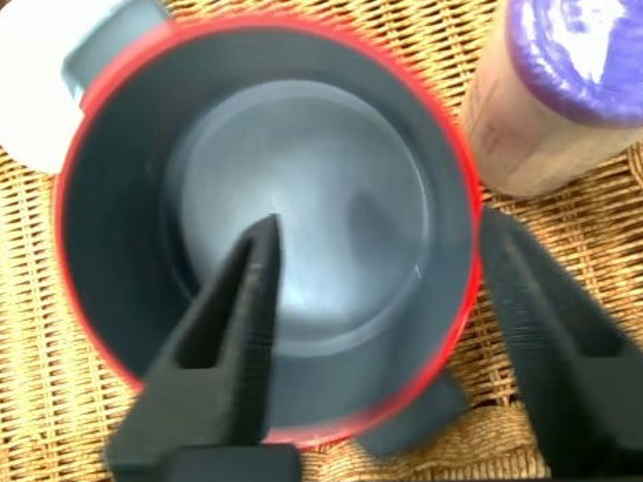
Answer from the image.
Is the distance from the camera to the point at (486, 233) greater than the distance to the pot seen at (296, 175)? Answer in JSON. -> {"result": false}
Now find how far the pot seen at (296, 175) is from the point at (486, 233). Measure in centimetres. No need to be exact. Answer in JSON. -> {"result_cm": 8}
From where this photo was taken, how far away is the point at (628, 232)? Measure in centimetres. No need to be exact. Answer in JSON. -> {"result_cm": 20}
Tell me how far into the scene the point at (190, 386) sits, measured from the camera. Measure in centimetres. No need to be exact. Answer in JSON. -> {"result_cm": 7}
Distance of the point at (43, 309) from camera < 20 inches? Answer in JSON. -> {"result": true}
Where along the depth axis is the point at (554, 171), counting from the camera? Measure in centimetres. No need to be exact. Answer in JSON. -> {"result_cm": 15}
